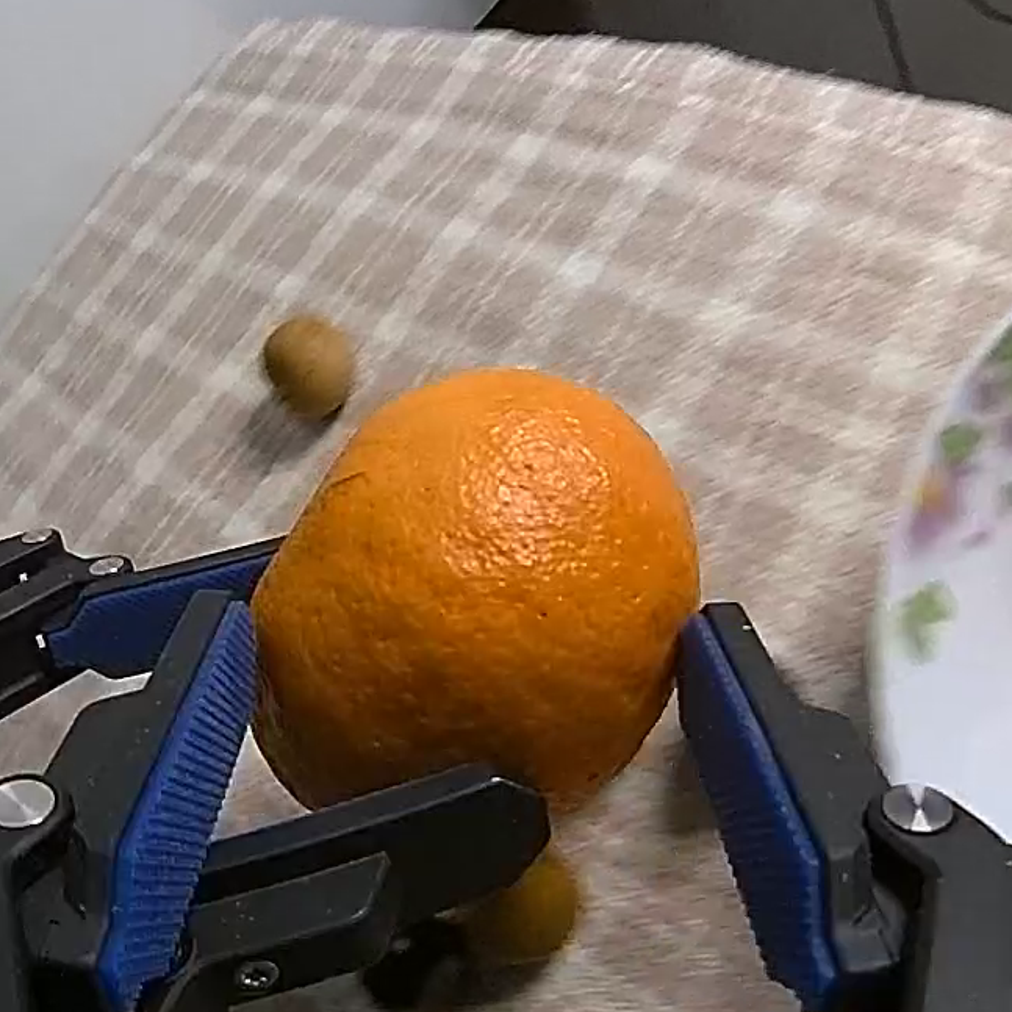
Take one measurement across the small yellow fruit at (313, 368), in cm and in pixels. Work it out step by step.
True size: about 2.9 cm
Edge pixels: (273, 328), (345, 400)
Size in the image = sqrt((345 - 273)^2 + (400 - 328)^2) = 102 px
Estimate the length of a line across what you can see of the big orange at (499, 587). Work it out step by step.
True size: about 5.7 cm
Edge pixels: (258, 586), (698, 589)
Size in the image = sqrt((698 - 258)^2 + (589 - 586)^2) = 440 px
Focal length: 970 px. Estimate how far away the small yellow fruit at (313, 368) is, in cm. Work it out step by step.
Depth = focal length * true size / size in the image = 970 * 2.9 / 102 = 27.6 cm
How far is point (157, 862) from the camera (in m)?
0.076
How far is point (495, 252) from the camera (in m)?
0.292
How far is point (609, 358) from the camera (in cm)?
25.2
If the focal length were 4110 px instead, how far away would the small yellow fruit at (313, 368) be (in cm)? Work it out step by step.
Depth = focal length * true size / size in the image = 4110 * 2.9 / 102 = 116.9 cm
